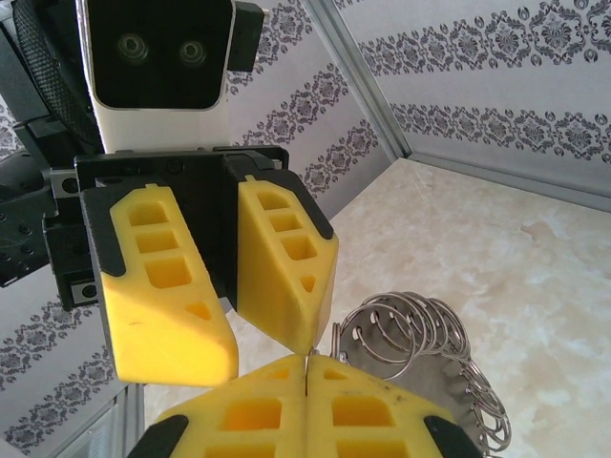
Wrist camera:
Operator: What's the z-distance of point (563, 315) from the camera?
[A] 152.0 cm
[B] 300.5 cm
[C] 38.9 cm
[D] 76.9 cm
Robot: C
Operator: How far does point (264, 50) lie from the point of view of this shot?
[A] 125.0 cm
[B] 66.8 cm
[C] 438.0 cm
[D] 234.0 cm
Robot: B
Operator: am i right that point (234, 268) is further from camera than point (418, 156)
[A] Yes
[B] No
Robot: B
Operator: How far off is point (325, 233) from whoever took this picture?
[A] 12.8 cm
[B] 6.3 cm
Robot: A
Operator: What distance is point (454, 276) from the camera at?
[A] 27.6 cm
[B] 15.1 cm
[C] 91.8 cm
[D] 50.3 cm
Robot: D
